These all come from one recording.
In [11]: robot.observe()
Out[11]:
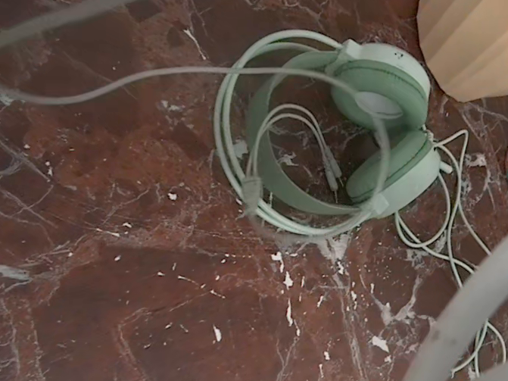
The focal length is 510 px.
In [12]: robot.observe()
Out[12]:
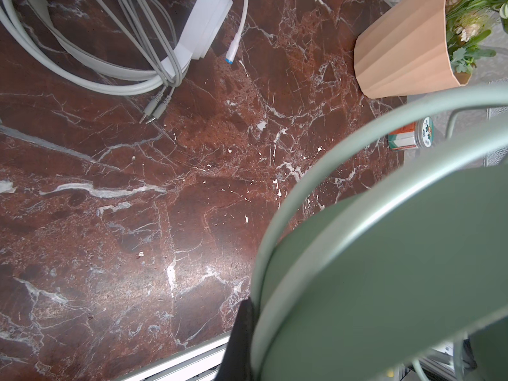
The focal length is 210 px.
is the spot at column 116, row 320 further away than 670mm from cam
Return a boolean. false
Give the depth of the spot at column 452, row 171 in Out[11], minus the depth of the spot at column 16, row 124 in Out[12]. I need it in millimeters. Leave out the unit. 424
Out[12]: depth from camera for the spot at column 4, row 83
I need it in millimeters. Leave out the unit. 220
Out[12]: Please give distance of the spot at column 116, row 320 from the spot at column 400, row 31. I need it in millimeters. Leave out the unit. 652
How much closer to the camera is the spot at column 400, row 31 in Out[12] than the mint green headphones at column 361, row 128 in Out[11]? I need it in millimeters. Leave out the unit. 172
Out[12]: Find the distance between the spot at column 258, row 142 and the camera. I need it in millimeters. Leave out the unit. 383
